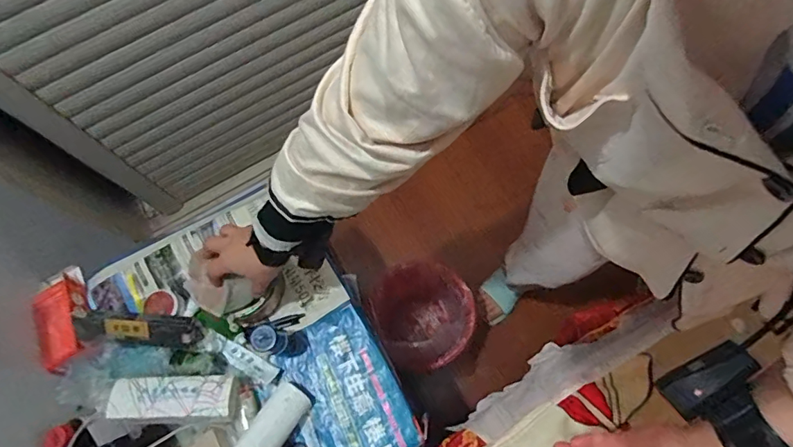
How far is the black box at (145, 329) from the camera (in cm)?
66.6
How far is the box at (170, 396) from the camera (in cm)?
62.4
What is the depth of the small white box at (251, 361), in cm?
68.9
